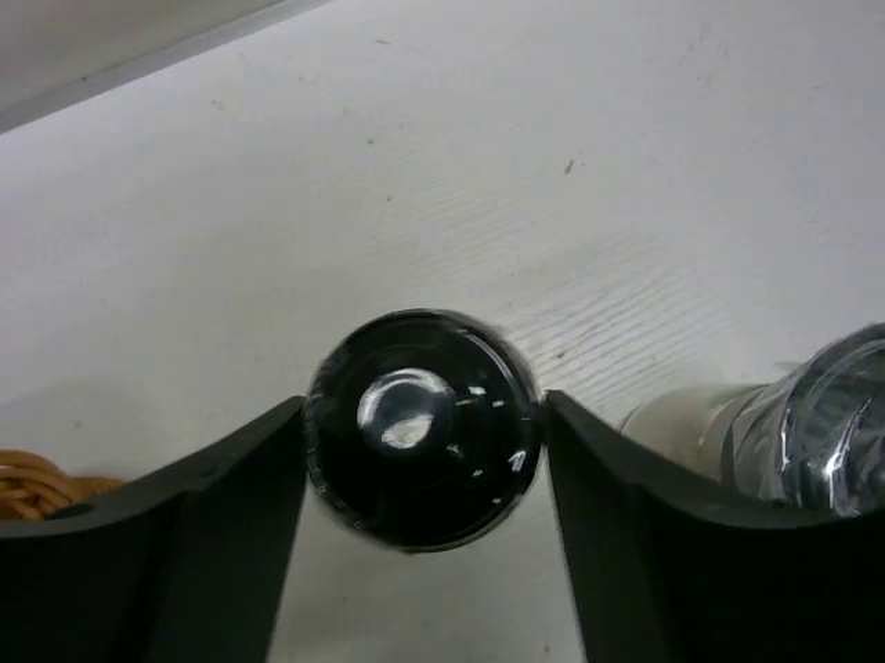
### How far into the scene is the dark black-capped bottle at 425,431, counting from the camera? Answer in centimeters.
11.6 cm

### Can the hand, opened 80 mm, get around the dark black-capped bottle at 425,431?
yes

